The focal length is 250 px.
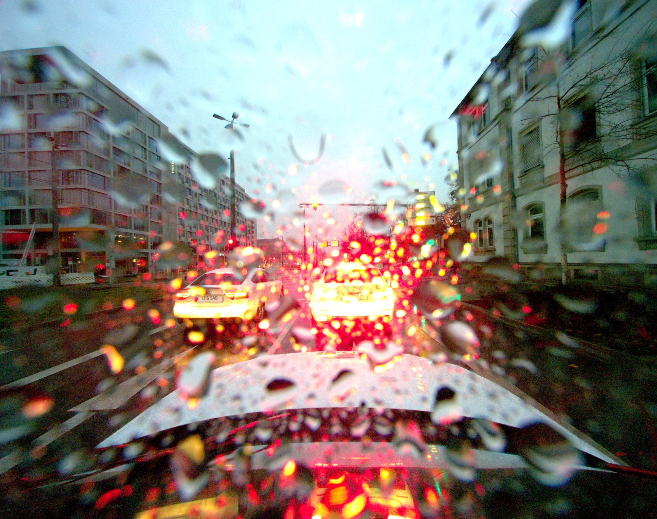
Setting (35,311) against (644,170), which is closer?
(644,170)

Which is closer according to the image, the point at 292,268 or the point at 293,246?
the point at 292,268

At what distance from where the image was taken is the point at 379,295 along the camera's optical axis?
4.95 metres

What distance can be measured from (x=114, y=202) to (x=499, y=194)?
59.1 meters

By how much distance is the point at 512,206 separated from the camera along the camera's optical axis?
43.2 feet

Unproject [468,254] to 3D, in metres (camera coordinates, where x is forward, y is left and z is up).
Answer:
(17.79, -9.80, 0.23)

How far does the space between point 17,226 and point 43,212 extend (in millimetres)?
4746

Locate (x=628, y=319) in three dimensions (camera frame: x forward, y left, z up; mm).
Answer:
(4484, -5397, -1104)

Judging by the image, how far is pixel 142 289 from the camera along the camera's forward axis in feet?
49.5

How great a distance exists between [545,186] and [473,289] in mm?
5893

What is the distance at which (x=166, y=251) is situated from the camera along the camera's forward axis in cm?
5844

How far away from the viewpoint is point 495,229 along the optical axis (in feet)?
48.0

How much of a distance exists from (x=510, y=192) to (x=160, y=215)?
6638 cm

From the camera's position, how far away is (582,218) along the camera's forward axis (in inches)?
392

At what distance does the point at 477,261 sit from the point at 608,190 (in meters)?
8.47

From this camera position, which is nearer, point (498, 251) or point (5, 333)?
point (5, 333)

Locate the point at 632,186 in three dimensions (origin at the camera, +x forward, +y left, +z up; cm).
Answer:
(796, -968, 228)

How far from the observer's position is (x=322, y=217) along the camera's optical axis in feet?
226

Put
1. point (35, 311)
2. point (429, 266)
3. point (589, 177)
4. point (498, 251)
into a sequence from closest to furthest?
1. point (35, 311)
2. point (589, 177)
3. point (498, 251)
4. point (429, 266)

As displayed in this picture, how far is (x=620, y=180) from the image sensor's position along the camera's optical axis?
27.1 ft

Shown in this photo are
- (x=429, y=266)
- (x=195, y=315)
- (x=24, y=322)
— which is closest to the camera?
(x=195, y=315)

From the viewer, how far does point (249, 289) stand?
5.57 meters

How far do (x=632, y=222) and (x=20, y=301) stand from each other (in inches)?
997
